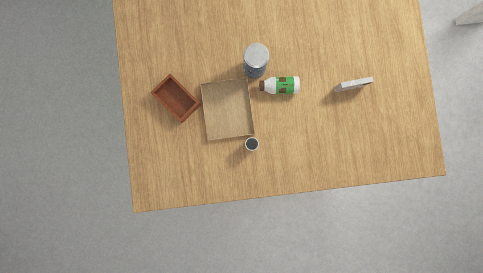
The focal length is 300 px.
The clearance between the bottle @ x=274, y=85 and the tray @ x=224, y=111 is 1.2 inches.
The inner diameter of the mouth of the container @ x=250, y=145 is 1.3 inches.
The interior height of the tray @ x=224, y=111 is 0.6 inches.
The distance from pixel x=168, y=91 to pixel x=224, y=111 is 6.8 inches.
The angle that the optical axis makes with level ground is 87 degrees.
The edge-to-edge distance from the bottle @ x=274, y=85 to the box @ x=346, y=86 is 4.3 inches.
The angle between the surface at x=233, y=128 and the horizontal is 0 degrees.
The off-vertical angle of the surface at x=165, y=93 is 90 degrees.
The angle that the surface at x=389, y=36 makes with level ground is 0 degrees.
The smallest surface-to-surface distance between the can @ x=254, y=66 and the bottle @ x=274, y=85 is 0.5 inches.
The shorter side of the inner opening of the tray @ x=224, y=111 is 5.3 inches.
